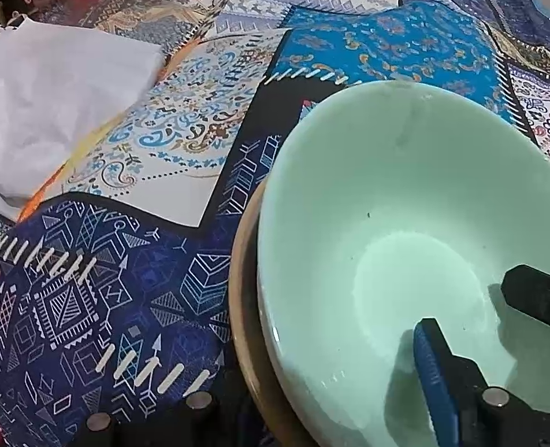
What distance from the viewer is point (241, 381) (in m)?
0.09

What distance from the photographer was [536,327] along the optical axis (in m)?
0.12

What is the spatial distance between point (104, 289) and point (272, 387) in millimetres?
93

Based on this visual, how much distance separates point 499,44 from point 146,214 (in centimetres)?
42.4

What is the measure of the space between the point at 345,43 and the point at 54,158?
1.119ft

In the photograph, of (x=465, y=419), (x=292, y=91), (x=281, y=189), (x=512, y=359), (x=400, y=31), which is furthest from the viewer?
(x=400, y=31)

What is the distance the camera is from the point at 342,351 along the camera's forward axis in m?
0.10

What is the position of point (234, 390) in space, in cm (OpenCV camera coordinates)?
(-1.2, 4.2, 8.4)

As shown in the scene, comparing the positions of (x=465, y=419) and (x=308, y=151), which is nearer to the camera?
(x=465, y=419)

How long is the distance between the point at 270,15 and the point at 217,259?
1.206 ft

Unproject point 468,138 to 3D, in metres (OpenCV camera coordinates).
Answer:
(0.077, -0.036, 0.127)

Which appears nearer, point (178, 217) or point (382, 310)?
point (382, 310)

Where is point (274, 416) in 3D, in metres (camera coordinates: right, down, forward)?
(-0.002, 0.046, 0.077)

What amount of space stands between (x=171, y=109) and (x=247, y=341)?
206mm

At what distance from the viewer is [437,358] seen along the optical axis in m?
0.09

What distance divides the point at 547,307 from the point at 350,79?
7.60 inches

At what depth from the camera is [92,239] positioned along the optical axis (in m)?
0.15

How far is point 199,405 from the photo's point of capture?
7.7cm

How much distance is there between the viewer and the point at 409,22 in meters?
0.30

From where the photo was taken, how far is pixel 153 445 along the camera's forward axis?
6.7cm

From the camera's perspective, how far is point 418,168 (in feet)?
0.43

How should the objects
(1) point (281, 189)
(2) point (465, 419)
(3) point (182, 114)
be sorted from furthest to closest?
(3) point (182, 114) → (1) point (281, 189) → (2) point (465, 419)
